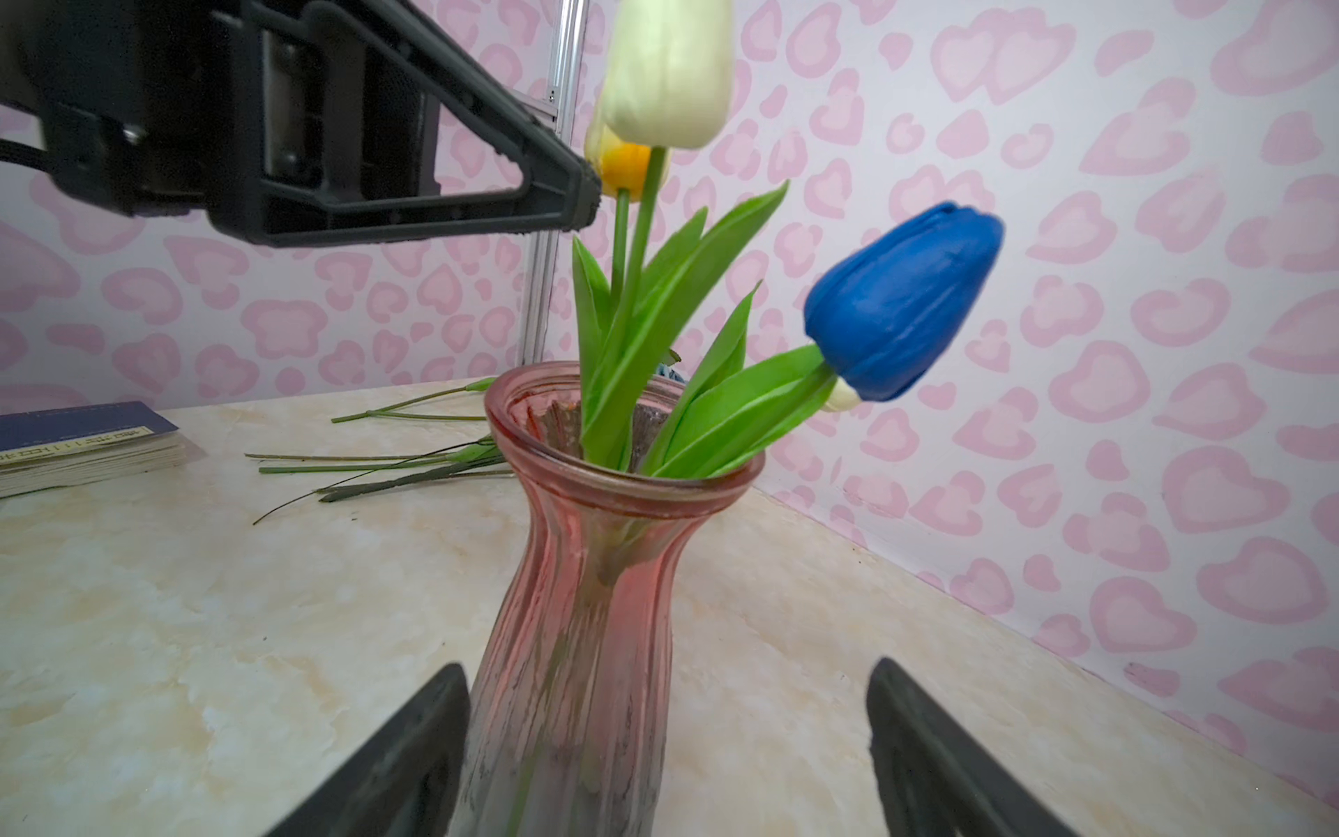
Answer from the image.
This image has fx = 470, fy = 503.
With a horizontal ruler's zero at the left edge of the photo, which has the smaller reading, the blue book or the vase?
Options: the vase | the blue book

the blue book

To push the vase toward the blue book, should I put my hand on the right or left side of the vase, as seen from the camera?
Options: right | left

right

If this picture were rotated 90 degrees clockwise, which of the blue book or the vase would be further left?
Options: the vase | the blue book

the vase

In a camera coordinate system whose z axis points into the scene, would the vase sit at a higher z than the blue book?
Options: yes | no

no

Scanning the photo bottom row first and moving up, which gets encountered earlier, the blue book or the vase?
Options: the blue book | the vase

the vase

